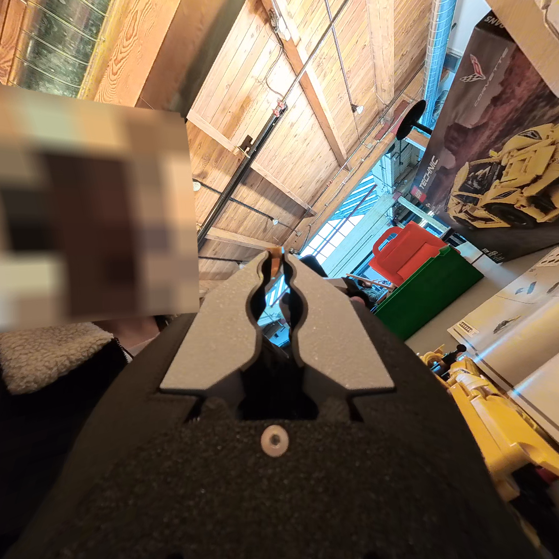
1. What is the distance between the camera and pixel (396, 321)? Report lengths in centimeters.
63.0 cm.
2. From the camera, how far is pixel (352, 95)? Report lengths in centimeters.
407.1 cm.
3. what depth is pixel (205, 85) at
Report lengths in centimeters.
242.0 cm.
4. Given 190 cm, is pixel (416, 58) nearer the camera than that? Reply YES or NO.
NO.
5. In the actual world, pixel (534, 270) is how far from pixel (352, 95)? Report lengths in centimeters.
497.6 cm.
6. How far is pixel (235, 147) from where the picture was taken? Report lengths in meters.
2.891 m.
